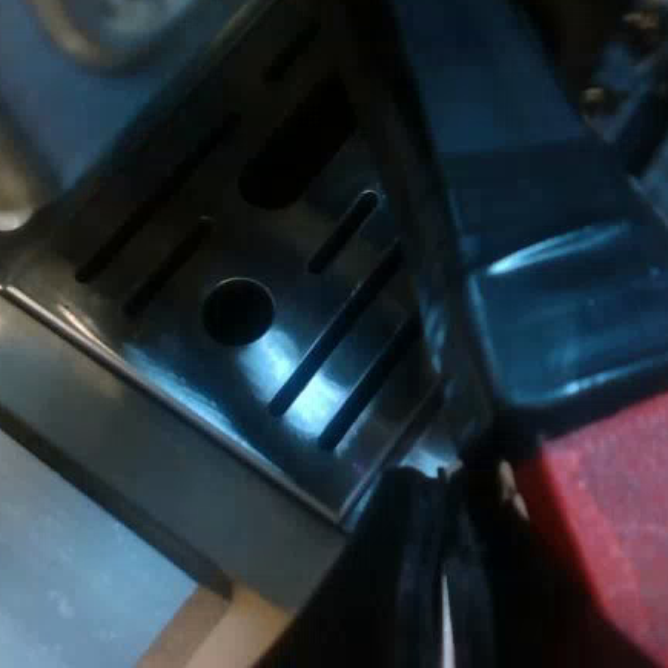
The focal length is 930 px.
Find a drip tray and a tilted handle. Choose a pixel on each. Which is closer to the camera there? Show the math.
Drip tray: pixel (234, 317), depth ≈ 24.7 cm
Tilted handle: pixel (550, 223), depth ≈ 9.6 cm
Depths: 9.6 < 24.7
Closer to the camera: tilted handle
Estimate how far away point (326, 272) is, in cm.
25.1
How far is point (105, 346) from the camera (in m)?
0.24
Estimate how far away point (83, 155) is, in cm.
6.5
